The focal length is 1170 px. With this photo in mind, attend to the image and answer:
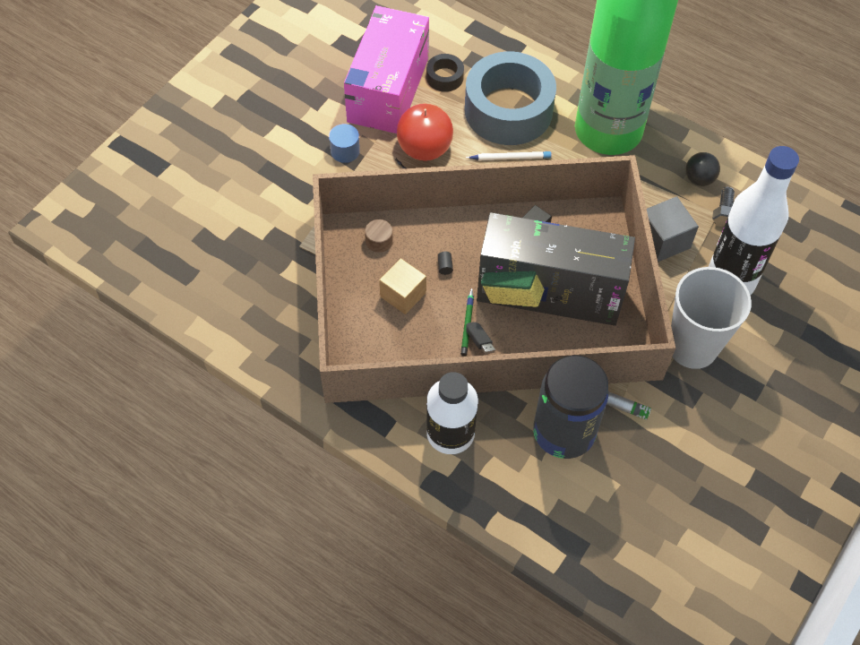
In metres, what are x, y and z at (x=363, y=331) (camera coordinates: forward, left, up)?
(1.339, 0.076, -0.011)

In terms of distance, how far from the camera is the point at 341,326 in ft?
4.403

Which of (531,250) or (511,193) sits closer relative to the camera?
(531,250)

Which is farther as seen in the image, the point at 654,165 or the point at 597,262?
the point at 654,165

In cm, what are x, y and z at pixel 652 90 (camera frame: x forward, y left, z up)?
(139.7, -26.6, 27.8)

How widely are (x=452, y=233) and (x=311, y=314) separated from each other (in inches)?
7.85

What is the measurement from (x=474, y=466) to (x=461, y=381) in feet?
0.405

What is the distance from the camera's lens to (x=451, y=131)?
56.57 inches

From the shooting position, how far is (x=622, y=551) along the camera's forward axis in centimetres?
121.6

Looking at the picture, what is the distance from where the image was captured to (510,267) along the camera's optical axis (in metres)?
1.284

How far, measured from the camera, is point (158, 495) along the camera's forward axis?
2.039 m

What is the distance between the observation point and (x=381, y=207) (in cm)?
141.8

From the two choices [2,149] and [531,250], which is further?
[2,149]

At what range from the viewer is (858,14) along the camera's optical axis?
2628 mm

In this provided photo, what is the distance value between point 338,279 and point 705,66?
1.460 m

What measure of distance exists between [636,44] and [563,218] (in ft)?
0.748

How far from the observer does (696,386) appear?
1.313 m

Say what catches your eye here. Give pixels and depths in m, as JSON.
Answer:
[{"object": "cube", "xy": [402, 286], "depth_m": 1.325}, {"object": "cylinder", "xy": [344, 143], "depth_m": 1.442}]
